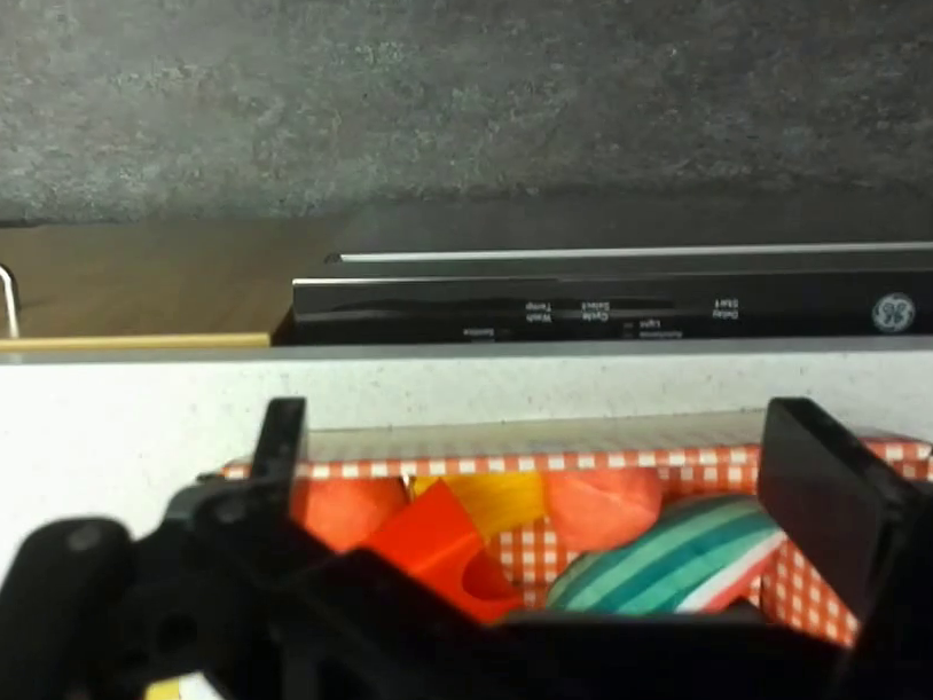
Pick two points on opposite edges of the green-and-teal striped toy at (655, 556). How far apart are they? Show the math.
Actual span ≈ 8.3 cm
Edges: (574, 562), (775, 549)
Apparent span = √((775 − 574)² + (562 − 549)²) = 201 px
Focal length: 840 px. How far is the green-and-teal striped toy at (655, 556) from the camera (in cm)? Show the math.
Distance from the camera = focal length × actual span ÷ apparent span = 840 × 8.3 ÷ 201 = 34.7 cm
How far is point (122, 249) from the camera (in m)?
0.901
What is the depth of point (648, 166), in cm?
121.2
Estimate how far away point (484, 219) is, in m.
0.782
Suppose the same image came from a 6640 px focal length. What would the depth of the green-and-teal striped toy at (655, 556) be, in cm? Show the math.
Distance from the camera = focal length × actual span ÷ apparent span = 6640 × 8.3 ÷ 201 = 274.2 cm
